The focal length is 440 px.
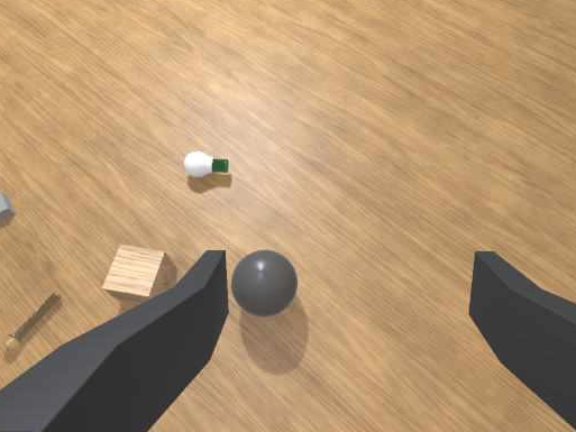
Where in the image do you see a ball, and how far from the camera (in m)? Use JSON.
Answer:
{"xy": [264, 283], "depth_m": 0.416}

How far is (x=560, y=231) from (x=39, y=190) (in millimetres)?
619

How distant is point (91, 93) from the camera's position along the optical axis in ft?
2.04

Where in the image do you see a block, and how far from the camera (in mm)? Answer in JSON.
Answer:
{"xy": [139, 274], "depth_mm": 446}

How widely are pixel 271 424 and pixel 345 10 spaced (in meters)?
0.59

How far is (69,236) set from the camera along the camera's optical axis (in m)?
0.52

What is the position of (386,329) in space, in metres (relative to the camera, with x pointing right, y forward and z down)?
(0.102, 0.454, 0.117)

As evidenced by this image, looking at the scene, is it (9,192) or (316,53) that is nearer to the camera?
(9,192)

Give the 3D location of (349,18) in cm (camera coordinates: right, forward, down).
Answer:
(9.5, 66.9, -30.4)

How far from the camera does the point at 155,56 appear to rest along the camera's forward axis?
650 millimetres

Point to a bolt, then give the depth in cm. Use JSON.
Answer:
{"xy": [29, 323], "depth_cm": 46.7}

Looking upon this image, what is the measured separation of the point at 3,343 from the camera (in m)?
0.46

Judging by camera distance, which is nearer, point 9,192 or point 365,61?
point 9,192

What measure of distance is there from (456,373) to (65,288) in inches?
16.45

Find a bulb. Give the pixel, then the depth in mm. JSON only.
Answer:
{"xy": [203, 164], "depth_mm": 528}

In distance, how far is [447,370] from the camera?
1.418 feet

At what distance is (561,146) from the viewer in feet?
1.78

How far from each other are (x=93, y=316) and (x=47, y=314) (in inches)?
1.94

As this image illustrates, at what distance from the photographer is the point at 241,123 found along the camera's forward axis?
58.6cm

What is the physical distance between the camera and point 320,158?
55.4 centimetres
